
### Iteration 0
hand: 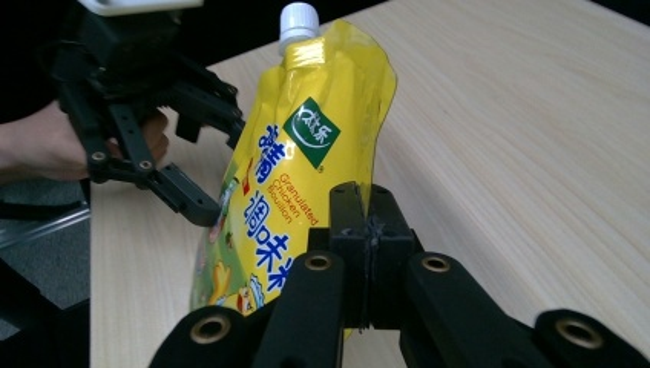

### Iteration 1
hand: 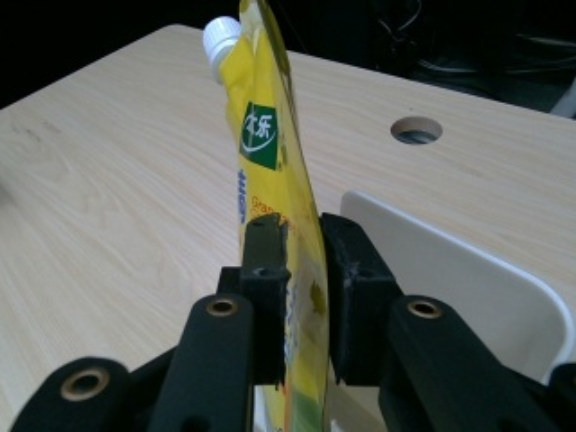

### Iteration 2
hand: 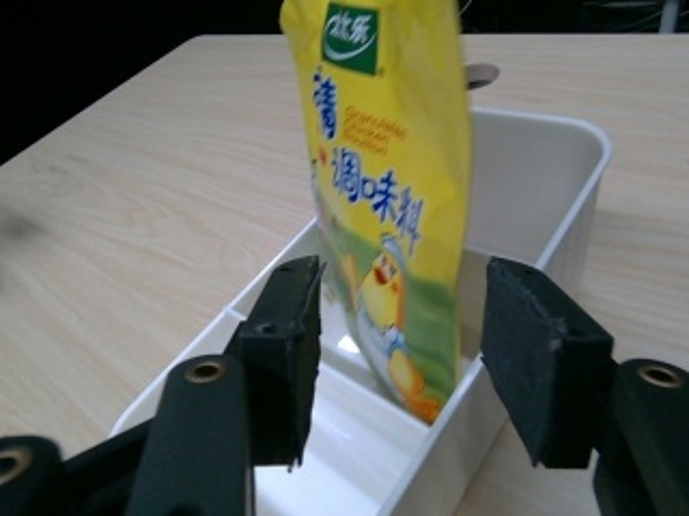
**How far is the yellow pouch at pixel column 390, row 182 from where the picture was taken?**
That's 150 mm.

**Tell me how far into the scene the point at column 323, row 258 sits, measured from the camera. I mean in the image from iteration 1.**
86 mm or so.

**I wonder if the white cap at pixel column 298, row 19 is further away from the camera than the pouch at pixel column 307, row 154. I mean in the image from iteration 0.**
yes

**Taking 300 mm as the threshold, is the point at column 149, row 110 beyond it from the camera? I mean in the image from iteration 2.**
yes

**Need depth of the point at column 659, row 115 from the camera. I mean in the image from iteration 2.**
It's about 325 mm away.

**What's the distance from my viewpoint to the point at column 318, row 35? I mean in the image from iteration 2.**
Roughly 160 mm from the viewpoint.

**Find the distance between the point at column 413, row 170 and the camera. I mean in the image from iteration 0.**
Depth: 289 mm.

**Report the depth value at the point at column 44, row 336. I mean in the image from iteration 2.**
Close to 362 mm.

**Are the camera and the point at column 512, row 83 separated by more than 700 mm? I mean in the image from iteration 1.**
yes

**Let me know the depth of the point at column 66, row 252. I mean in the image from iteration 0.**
Looks like 1077 mm.

